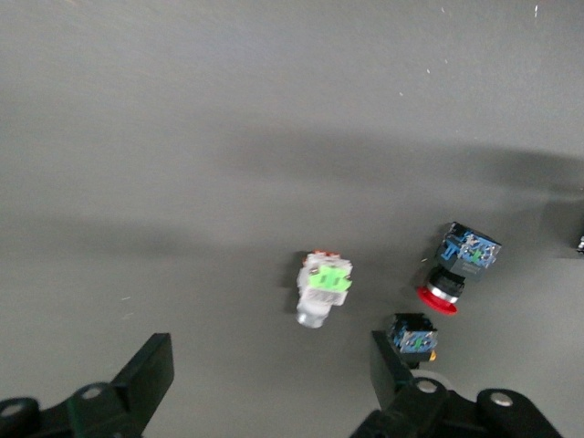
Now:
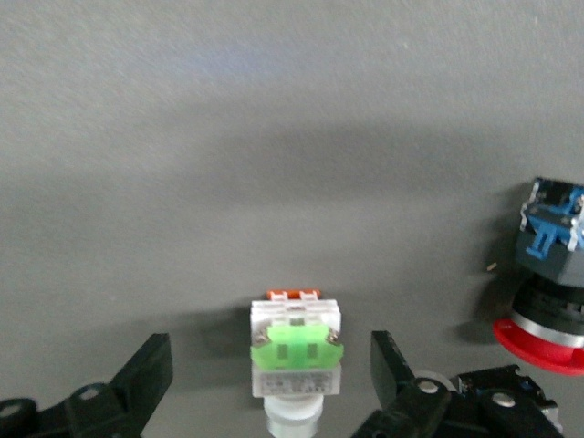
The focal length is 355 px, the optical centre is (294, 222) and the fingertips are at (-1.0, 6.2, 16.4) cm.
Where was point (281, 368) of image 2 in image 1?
[320, 287]
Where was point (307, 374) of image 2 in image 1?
[330, 292]
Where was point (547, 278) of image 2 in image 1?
[447, 269]
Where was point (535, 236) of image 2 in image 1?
[446, 249]
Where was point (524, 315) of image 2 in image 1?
[433, 284]
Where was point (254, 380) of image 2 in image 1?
[304, 291]
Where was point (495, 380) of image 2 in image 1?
[412, 318]
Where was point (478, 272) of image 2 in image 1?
[417, 261]
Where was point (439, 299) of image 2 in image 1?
[395, 271]
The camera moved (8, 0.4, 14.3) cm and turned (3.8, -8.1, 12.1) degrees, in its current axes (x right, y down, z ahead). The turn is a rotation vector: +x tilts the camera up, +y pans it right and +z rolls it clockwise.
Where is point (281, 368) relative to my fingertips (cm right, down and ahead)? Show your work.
Match in image 1: (320, 287)
Lens distortion: small
Without the rotation = (320, 287) rotated by (-3.8, 8.1, -12.1) degrees = (388, 301)
Parallax in x = 388 − 281 = 107 px
Pixels from centre = 388 − 294 = 94 px
Depth = (focal length × move right − pixels from centre × move ahead) / parallax = (355 × 8 − 94 × 14.3) / 107 = (2840 − 1344.2) / 107 = 1495.8 / 107 = 14.0 cm
Right of the camera = (x − centre x) × depth / focal length = (281 − 294) × 14.0 / 355 = -0.5 cm
Down from the camera = (y − centre y) × depth / focal length = (368 − 222) × 14.0 / 355 = 5.8 cm
Offset = (right, down, depth) − fingertips = (-0.5, 5.8, 14.0) − (-1.0, 6.2, 16.4) = (0.5, -0.4, -2.4) cm
Between the fingers? yes
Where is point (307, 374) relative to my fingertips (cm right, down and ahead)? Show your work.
Match in image 1: (330, 292)
Lens distortion: small
Without the rotation = (330, 292) rotated by (-3.8, 8.1, -12.1) degrees = (400, 304)
Parallax in x = 400 − 307 = 93 px
Pixels from centre = 400 − 294 = 106 px
Depth = (focal length × move right − pixels from centre × move ahead) / parallax = (355 × 8 − 106 × 14.3) / 93 = (2840 − 1515.8) / 93 = 1324.2 / 93 = 14.2 cm
Right of the camera = (x − centre x) × depth / focal length = (307 − 294) × 14.2 / 355 = 0.5 cm
Down from the camera = (y − centre y) × depth / focal length = (374 − 222) × 14.2 / 355 = 6.1 cm
Offset = (right, down, depth) − fingertips = (0.5, 6.1, 14.2) − (-1.0, 6.2, 16.4) = (1.5, -0.1, -2.2) cm
Between the fingers? yes
